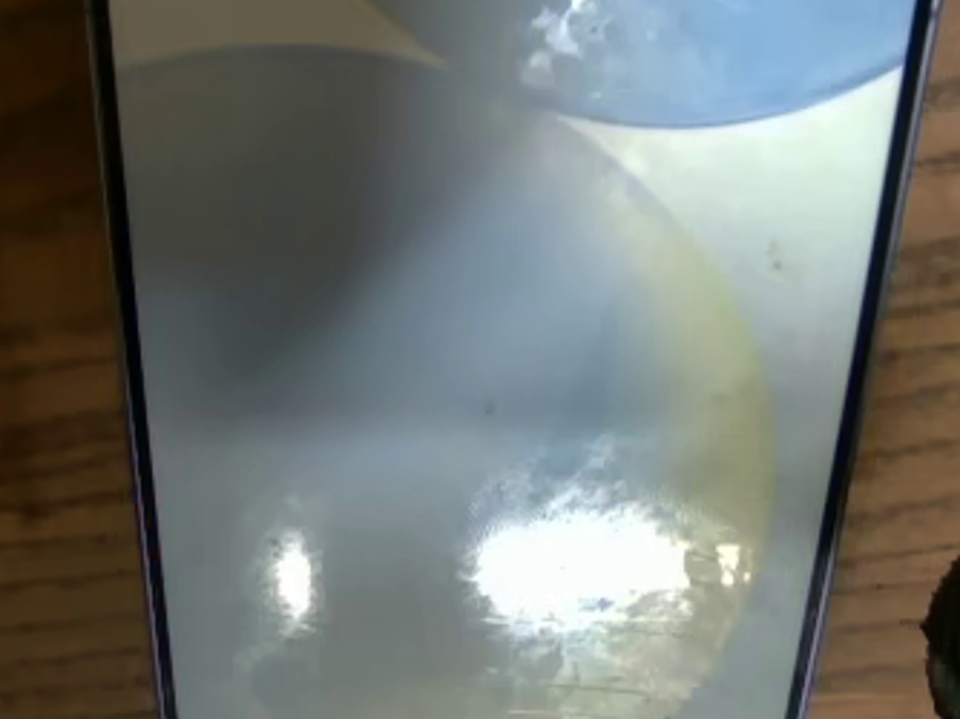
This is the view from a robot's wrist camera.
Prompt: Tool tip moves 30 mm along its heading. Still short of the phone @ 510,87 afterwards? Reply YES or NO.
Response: NO

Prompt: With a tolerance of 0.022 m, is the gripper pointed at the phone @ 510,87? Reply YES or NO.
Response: NO

